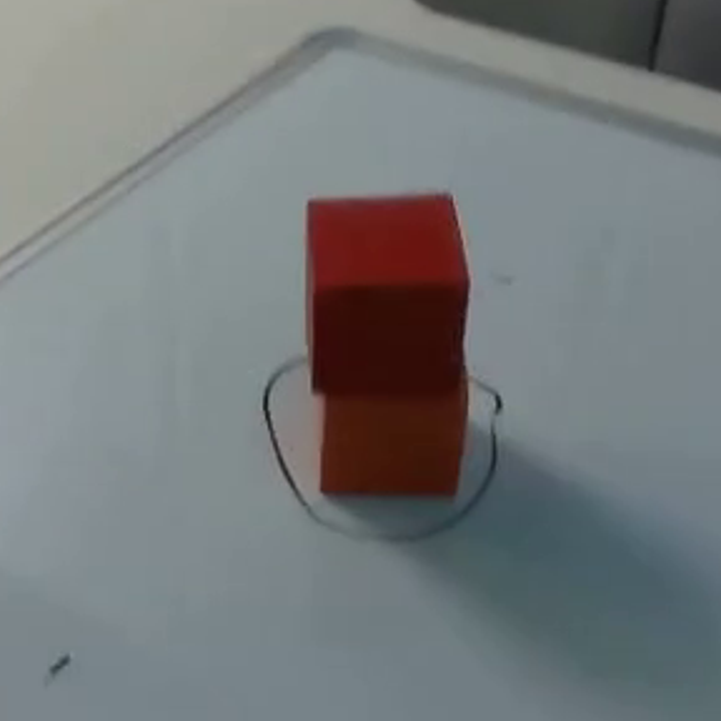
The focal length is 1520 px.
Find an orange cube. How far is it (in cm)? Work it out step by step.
Pixel: (386, 446)
Endpoints: (322, 443), (465, 439)
Apparent size = sqrt((465 - 322)^2 + (443 - 439)^2) = 143 px
Actual size: about 4.9 cm
Distance = focal length * actual size / apparent size = 1520 * 4.9 / 143 = 52.1 cm
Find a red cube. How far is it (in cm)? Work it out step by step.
Pixel: (386, 269)
Endpoints: (389, 199), (389, 394)
Apparent size = 394 - 199 = 195 px
Actual size: about 6.5 cm
Distance = focal length * actual size / apparent size = 1520 * 6.5 / 195 = 50.7 cm
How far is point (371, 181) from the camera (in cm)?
70.1
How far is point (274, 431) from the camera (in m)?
0.58
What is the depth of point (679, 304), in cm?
62.1
